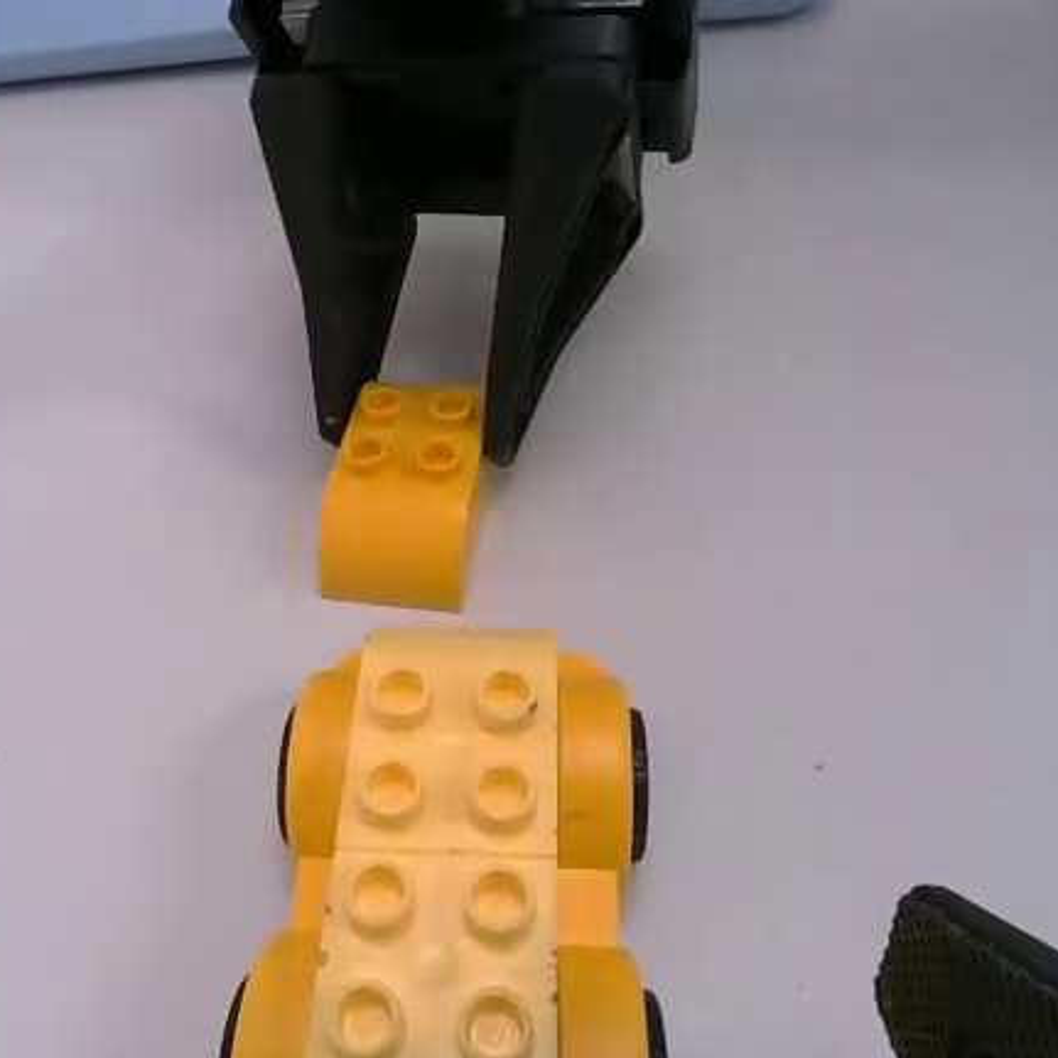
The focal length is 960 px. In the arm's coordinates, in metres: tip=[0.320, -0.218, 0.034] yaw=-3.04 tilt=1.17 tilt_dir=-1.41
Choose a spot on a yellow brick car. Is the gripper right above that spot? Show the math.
Yellow brick car: pixel (445, 1019)
Where the gripper would land: (463, 1039)
Error right in the picture ≈ -0.003 m
Error up in the picture ≈ 0.002 m
Picture right, in the arm's axes = (cos(yaw), sin(yaw)) = (cos(-3.04), sin(-3.04)) = (-0.995, -0.101)
Picture up, in the arm's axes = (-sin(yaw), cos(yaw)) = (0.101, -0.995)
Move = error right × picture right + error up × picture up = -0.003 × (-0.995, -0.101) + 0.002 × (0.101, -0.995) = (0.003, -0.002) m
New position = tip + move = (0.320, -0.218) + (0.003, -0.002) = (0.323, -0.220) m
Distance to move = √(0.003² + (-0.002)²) = 0.004 m
Lined up (within 0.02 m)? 0.004 < 0.02, so yes
